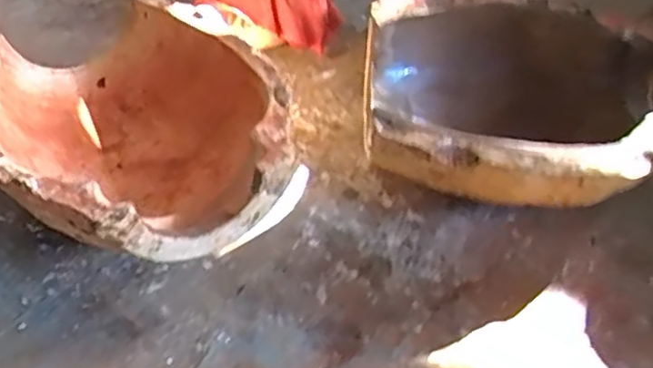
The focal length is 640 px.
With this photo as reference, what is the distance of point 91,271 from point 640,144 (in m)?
0.539

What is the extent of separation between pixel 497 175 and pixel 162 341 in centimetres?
34.6

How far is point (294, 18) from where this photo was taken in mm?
842

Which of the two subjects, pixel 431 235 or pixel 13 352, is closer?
pixel 13 352

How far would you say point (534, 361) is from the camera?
0.619 meters

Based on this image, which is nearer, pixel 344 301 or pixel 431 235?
pixel 344 301

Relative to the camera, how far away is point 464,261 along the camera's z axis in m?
0.680

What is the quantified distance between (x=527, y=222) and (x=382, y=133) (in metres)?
0.208

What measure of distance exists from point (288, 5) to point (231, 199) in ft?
1.159

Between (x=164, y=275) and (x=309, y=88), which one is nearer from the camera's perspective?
(x=164, y=275)

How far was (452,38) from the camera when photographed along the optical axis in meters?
0.765

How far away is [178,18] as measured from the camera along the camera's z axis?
0.726m

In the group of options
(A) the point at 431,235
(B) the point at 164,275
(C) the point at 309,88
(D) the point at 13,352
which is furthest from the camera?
(C) the point at 309,88

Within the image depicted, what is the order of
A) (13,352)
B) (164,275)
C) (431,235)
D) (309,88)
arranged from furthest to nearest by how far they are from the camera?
(309,88) → (431,235) → (164,275) → (13,352)

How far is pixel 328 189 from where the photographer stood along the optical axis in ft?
2.409

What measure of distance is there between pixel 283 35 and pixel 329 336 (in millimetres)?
422

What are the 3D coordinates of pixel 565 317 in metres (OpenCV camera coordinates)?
(0.236, 0.132, 0.636)

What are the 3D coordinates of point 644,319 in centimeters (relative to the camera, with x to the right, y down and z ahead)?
(31.7, 13.5, 64.3)

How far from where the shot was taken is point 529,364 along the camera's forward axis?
620mm

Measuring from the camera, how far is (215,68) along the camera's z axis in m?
0.710

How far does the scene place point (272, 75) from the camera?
2.108 feet

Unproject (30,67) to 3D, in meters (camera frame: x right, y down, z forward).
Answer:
(-0.329, -0.129, 0.710)

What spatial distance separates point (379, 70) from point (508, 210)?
8.59 inches
